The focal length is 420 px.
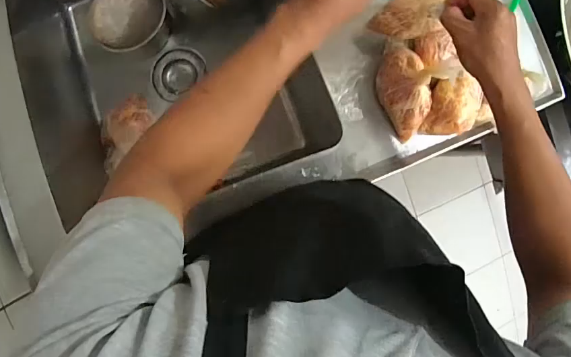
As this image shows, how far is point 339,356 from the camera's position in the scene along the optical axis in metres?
0.197

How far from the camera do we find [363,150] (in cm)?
54.3

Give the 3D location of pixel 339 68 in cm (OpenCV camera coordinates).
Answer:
(7.2, -14.6, 53.9)

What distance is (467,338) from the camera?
0.784 ft

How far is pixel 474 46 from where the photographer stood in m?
0.350

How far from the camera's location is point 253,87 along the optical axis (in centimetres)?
38.2

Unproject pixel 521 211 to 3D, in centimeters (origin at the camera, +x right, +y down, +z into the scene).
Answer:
(23.8, 3.5, 37.0)

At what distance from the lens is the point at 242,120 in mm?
387

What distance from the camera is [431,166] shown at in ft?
4.717

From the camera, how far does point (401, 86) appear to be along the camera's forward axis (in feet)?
1.650

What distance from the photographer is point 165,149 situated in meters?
0.345

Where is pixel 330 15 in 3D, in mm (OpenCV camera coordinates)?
(45, -159, 382)
